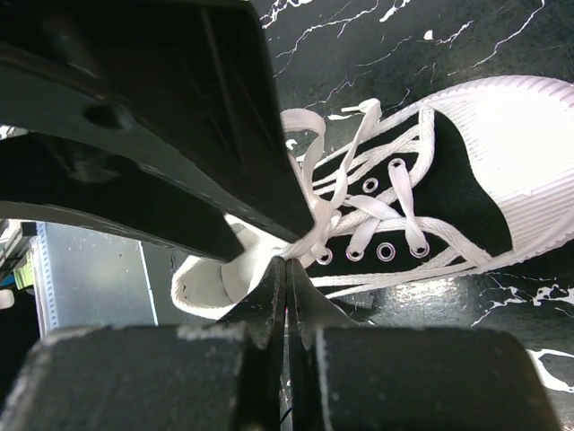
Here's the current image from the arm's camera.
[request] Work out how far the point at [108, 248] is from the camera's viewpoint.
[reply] About 48 centimetres from the camera.
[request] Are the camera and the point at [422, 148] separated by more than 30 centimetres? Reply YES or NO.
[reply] NO.
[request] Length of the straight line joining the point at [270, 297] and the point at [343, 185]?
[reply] Approximately 10 centimetres.
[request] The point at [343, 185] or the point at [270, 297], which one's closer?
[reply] The nearer one is the point at [270, 297].
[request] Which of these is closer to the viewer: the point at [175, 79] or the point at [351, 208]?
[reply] The point at [175, 79] is in front.
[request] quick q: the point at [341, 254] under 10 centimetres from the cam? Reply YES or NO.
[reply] NO.
